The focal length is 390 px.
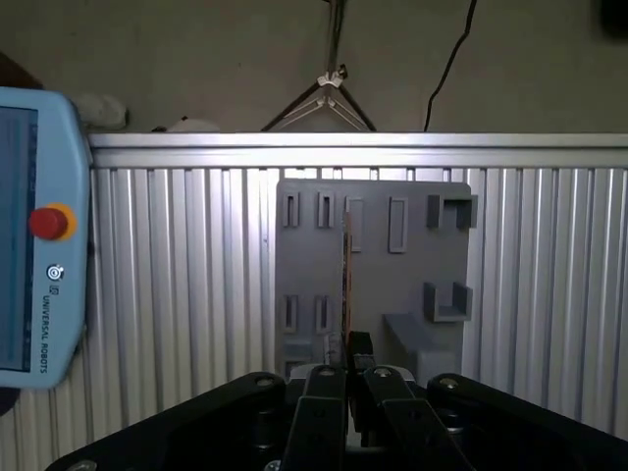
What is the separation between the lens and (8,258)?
379 millimetres

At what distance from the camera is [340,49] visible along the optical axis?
1.155 metres

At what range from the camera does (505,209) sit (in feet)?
1.383

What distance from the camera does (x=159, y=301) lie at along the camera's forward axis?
16.63 inches

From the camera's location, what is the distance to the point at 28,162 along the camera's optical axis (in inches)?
14.53

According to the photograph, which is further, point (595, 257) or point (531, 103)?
point (531, 103)

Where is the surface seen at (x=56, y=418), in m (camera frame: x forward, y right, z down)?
(0.431, -0.290, 0.201)

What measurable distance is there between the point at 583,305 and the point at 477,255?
0.135 metres

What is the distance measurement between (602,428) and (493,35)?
1.111 meters

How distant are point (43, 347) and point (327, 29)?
3.574 ft

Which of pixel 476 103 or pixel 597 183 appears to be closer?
pixel 597 183

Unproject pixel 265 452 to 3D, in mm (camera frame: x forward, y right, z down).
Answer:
(112, -14, 62)

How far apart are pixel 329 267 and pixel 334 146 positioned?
128mm

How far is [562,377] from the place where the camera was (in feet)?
1.431

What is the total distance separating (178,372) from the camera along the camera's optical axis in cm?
43.0

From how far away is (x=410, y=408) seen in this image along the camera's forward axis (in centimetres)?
9.6

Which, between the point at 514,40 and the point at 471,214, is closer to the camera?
the point at 471,214

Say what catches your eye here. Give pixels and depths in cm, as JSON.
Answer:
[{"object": "pendant", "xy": [39, 255], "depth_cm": 37.2}]
